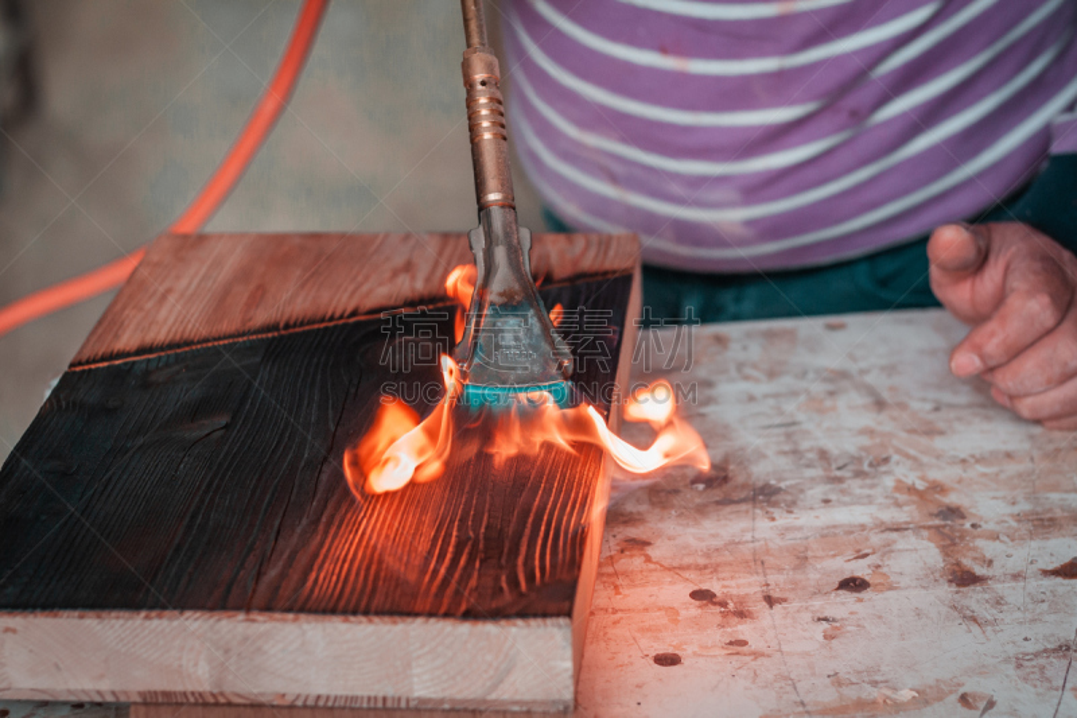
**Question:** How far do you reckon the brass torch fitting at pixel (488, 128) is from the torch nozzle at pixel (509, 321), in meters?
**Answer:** 0.096

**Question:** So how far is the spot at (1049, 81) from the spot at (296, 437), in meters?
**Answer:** 0.530

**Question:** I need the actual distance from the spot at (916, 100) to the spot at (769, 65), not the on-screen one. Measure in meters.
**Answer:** 0.095

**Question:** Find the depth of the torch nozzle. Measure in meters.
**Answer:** 0.645

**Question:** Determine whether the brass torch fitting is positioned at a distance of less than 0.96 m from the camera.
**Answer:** Yes

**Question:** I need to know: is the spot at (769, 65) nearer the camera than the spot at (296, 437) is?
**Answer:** No

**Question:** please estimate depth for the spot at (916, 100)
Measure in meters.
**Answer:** 0.812

